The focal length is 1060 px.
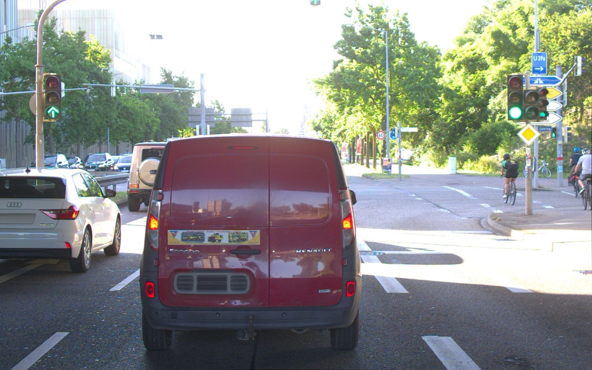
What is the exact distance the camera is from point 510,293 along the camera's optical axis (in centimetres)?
1234

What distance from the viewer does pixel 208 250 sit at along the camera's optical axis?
7.81m

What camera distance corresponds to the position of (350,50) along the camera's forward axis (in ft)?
242

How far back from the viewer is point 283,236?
786cm

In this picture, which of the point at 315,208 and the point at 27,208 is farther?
the point at 27,208

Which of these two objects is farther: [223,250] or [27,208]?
[27,208]

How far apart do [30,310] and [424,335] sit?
412cm

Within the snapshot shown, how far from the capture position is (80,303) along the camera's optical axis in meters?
11.4

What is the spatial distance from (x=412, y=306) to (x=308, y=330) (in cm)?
381

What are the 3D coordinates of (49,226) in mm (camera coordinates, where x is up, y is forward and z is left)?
(-584, 13615, 3148)

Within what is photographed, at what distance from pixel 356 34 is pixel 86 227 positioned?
6033 centimetres

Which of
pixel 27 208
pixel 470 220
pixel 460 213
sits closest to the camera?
pixel 27 208

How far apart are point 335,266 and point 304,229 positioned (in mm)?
370

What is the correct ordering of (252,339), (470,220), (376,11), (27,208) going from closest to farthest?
(252,339) < (27,208) < (470,220) < (376,11)

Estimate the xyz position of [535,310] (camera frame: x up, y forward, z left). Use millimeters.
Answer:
(-1357, 11181, -2551)

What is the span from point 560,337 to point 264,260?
10.4 ft

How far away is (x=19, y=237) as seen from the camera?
13508 millimetres

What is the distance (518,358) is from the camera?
27.5 feet

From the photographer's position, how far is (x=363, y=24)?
70.3m

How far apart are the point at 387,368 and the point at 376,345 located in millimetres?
1050

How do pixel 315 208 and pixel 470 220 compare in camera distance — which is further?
pixel 470 220

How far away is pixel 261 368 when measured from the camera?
797 centimetres

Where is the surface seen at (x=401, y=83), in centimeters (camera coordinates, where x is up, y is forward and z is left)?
(680, 7388, -755)
